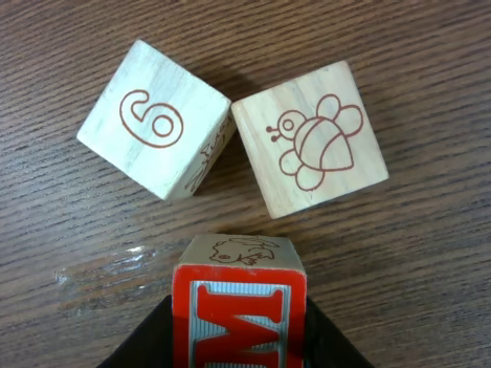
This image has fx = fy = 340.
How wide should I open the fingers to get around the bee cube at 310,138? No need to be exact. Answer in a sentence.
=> In reality, the bee cube at 310,138 is 0.03 m wide.
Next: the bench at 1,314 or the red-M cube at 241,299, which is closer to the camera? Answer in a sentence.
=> Looking at the bench and the red-M cube at 241,299, what sits nearer the lens is the red-M cube.
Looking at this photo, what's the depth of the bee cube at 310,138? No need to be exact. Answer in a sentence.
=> In camera coordinates, the bee cube at 310,138 has a depth of 0.08 m.
